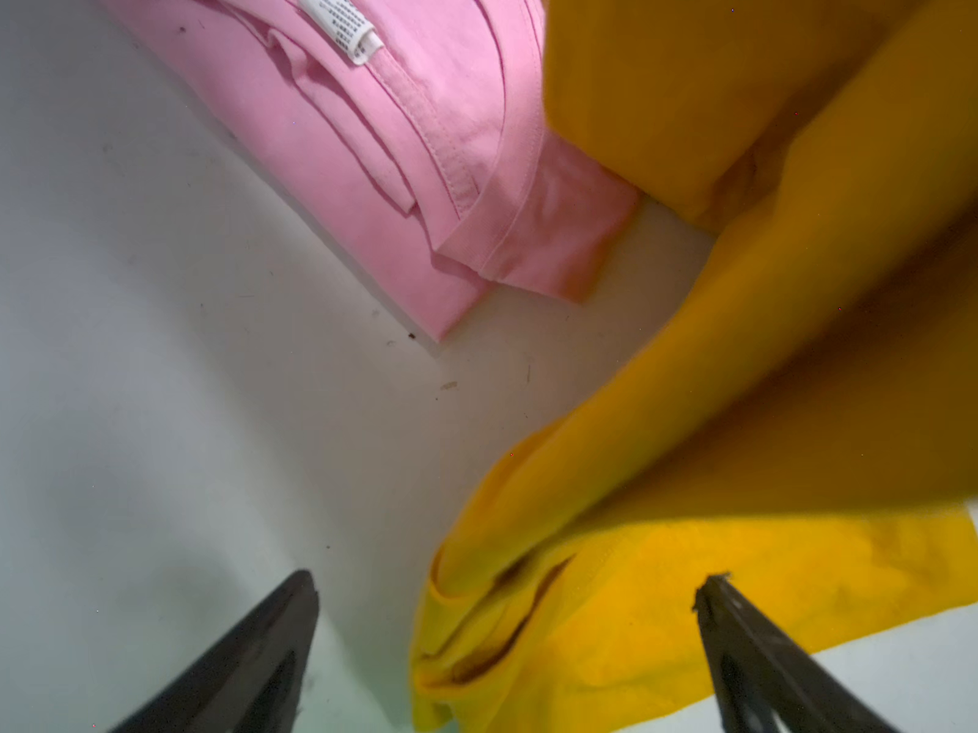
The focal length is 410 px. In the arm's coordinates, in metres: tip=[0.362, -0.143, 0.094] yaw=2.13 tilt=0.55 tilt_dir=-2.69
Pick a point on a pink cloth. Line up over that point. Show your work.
Pink cloth: pixel (410, 146)
Spot straight below the gripper: (500, 501)
Offset right in the image ~ -0.037 m
Offset up in the image ~ 0.139 m
Image right, in the arm's axes = (cos(yaw), sin(yaw)) = (cos(2.13), sin(2.13)) = (-0.531, 0.848)
Image up, in the arm's axes = (-sin(yaw), cos(yaw)) = (-0.848, -0.531)
Move = offset right * image right + offset up * image up = -0.037 * (-0.531, 0.848) + 0.139 * (-0.848, -0.531) = (-0.098, -0.105) m
New position = tip + move = (0.362, -0.143) + (-0.098, -0.105) = (0.264, -0.248) m
Distance to move = sqrt((-0.098)**2 + (-0.105)**2) = 0.144 m
Lined up before moving (within 0.02 m)? 0.144 >= 0.02, so no
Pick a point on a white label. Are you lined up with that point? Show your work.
White label: pixel (361, 47)
Spot straight below the gripper: (500, 501)
Offset right in the image ~ -0.057 m
Offset up in the image ~ 0.176 m
Image right, in the arm's axes = (cos(yaw), sin(yaw)) = (cos(2.13), sin(2.13)) = (-0.531, 0.848)
Image up, in the arm's axes = (-sin(yaw), cos(yaw)) = (-0.848, -0.531)
Move = offset right * image right + offset up * image up = -0.057 * (-0.531, 0.848) + 0.176 * (-0.848, -0.531) = (-0.119, -0.142) m
New position = tip + move = (0.362, -0.143) + (-0.119, -0.142) = (0.243, -0.285) m
Distance to move = sqrt((-0.119)**2 + (-0.142)**2) = 0.185 m
Lined up (within 0.02 m)? 0.185 >= 0.02, so no
